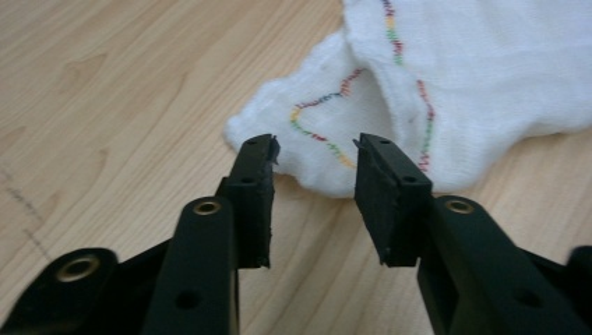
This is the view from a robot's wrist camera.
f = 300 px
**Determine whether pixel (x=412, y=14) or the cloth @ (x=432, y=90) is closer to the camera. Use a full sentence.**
In this photo, of pixel (x=412, y=14) and the cloth @ (x=432, y=90), the one closer to the camera is the cloth @ (x=432, y=90).

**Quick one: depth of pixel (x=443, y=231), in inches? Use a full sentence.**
The range from the camera to pixel (x=443, y=231) is 2.7 inches.

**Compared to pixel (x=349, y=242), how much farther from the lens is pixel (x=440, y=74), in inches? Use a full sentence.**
The distance from the camera to pixel (x=440, y=74) exceeds that to pixel (x=349, y=242) by 1.0 inches.

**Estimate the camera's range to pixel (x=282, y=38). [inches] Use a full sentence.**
The z-distance from the camera to pixel (x=282, y=38) is 7.6 inches.

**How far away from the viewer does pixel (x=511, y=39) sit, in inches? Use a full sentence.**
The distance between the camera and pixel (x=511, y=39) comes out to 6.7 inches.

